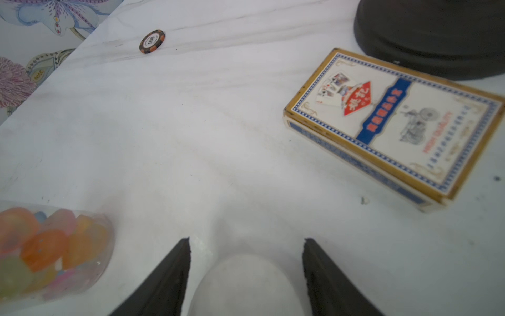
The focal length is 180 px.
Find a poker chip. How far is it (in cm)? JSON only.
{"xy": [152, 41], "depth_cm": 24.8}
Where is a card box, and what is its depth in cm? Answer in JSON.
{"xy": [396, 129], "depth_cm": 9.3}
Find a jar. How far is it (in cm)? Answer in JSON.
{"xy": [54, 246], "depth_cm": 10.9}
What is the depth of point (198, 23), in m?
0.232
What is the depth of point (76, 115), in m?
0.234
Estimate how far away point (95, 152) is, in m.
0.191
